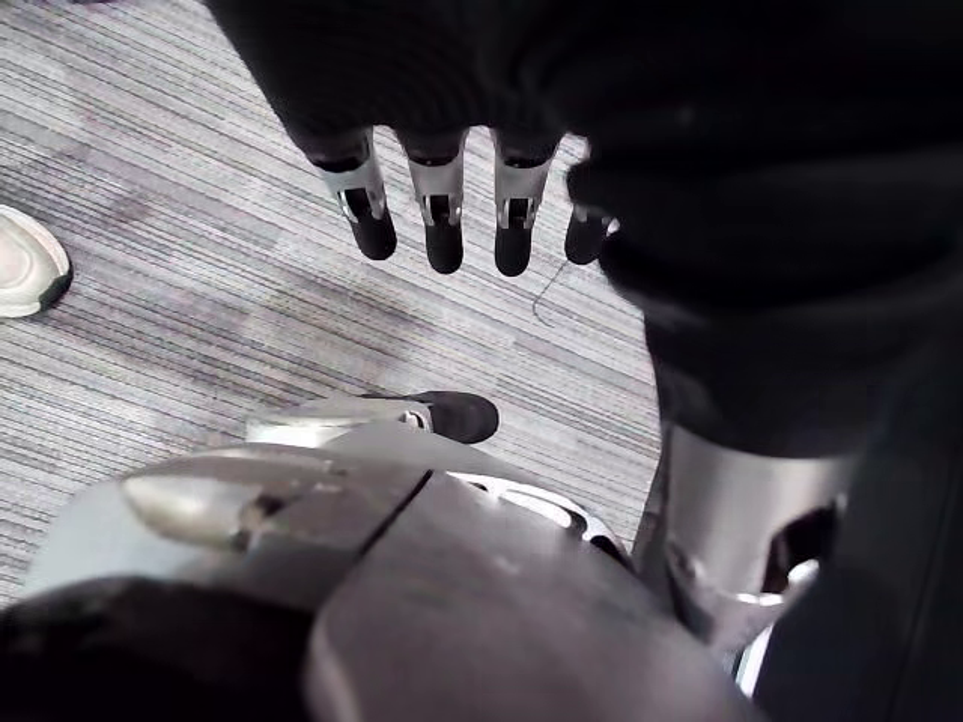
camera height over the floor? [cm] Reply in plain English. The camera is at 57 cm.
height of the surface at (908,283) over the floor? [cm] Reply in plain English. It's 53 cm up.
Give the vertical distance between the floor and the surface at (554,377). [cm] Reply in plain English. Its height is 0 cm.
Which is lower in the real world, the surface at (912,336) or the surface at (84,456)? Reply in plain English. It's the surface at (84,456).
